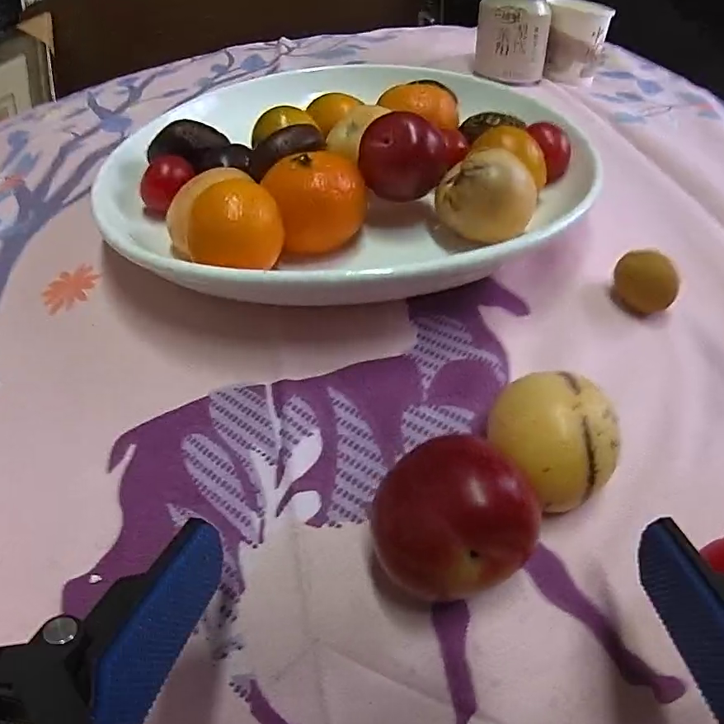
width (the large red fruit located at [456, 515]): 3.9 centimetres
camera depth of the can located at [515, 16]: 34.9 centimetres
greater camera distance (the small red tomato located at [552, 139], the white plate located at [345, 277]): the small red tomato
